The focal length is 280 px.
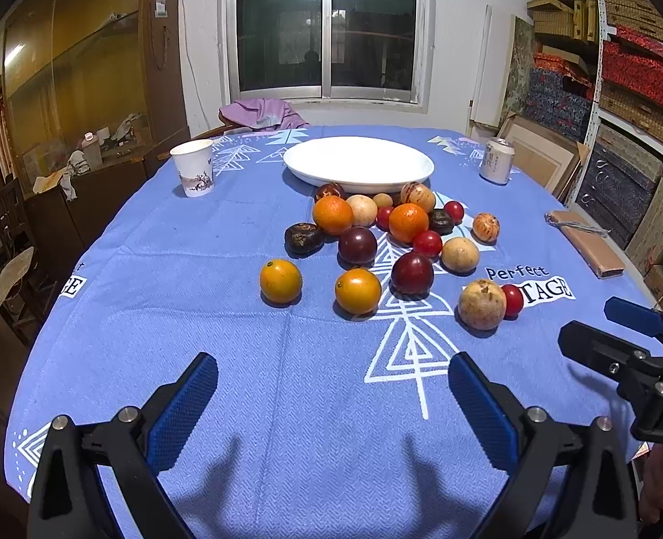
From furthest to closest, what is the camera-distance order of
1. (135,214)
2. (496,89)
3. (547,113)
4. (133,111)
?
(496,89) → (547,113) → (133,111) → (135,214)

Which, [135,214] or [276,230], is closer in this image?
[276,230]

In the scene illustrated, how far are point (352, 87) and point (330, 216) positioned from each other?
1.49 m

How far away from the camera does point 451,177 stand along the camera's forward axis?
1.612 ft

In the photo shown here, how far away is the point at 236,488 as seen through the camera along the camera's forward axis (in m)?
0.12

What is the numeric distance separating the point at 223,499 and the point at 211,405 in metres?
0.07

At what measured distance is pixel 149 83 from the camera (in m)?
0.83

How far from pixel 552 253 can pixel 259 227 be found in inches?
16.22

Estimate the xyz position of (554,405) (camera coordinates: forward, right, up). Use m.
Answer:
(0.155, 0.182, -0.109)

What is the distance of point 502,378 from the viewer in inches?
7.15

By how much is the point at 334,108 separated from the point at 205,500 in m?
1.65

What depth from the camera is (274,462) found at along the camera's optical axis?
0.14 metres

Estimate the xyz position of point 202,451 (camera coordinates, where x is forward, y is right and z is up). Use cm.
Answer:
(14.1, -8.4, -11.8)

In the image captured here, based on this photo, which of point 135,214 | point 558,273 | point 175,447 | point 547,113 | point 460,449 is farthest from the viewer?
point 547,113

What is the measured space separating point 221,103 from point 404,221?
1488 mm

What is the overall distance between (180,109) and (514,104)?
198.3 cm

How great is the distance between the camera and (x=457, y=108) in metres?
1.37

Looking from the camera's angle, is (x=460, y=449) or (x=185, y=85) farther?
(x=185, y=85)

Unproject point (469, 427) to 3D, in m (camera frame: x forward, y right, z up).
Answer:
(0.154, 0.095, -0.107)

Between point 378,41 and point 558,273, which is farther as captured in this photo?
point 378,41

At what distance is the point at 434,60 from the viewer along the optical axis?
1184 mm

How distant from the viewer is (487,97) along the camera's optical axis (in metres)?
1.28

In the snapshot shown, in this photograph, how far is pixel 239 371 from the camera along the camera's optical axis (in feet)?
0.63
